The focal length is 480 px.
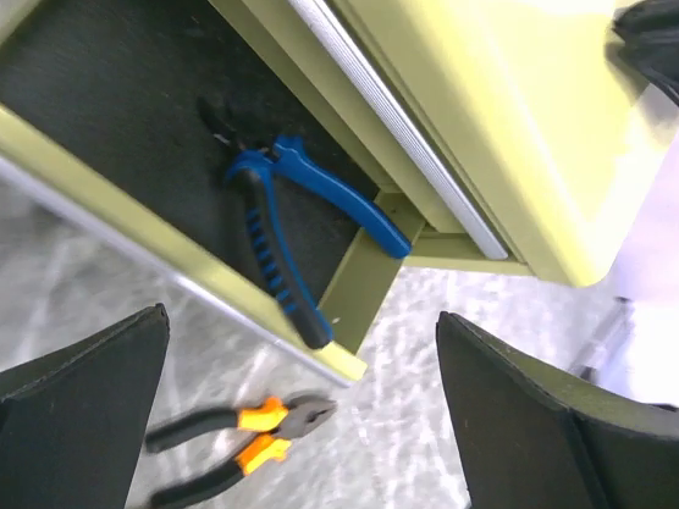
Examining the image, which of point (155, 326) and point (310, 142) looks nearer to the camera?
point (155, 326)

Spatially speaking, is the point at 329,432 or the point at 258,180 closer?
the point at 258,180

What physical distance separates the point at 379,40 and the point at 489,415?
0.438 feet

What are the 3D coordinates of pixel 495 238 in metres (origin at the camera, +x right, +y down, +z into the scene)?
(0.083, -0.008, 0.258)

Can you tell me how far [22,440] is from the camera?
0.247 ft

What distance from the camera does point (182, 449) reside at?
11.36 inches

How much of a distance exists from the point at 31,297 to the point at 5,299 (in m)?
0.011

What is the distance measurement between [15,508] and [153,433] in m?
0.217

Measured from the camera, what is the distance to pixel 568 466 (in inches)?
2.83

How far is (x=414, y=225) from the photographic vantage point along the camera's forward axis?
1.064 ft

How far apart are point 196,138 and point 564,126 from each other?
18.8 cm

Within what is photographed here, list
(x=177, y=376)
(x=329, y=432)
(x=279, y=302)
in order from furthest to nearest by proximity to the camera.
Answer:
(x=329, y=432) > (x=177, y=376) > (x=279, y=302)

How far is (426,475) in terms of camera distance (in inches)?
18.44

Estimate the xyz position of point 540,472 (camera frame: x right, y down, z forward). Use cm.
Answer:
(3.4, 3.7, 8.1)

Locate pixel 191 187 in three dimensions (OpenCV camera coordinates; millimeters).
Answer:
(-84, -38, 269)

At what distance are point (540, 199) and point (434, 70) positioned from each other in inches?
3.18

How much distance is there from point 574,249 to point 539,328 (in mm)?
420

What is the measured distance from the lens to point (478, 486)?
0.369ft

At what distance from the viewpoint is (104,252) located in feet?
0.827

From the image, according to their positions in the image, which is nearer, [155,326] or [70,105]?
[155,326]

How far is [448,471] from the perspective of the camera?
0.494m

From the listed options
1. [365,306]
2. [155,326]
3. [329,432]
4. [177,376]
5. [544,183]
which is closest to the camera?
[155,326]

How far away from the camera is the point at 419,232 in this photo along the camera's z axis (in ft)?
1.051
